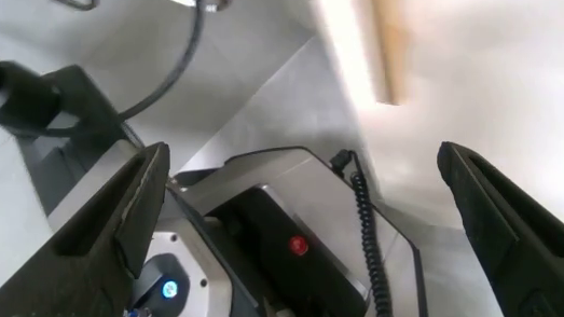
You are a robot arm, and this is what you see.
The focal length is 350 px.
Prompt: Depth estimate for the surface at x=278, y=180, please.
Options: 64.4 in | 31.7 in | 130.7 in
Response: 31.7 in

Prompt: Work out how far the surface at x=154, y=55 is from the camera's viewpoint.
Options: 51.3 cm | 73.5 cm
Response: 73.5 cm

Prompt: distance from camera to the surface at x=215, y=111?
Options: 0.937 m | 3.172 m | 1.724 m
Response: 0.937 m

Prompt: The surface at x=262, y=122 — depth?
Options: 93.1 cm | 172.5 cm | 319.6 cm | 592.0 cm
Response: 93.1 cm

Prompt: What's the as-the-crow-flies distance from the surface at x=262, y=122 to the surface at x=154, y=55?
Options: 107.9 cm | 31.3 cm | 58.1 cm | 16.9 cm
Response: 31.3 cm

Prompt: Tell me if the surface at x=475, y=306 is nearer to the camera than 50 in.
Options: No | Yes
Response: Yes

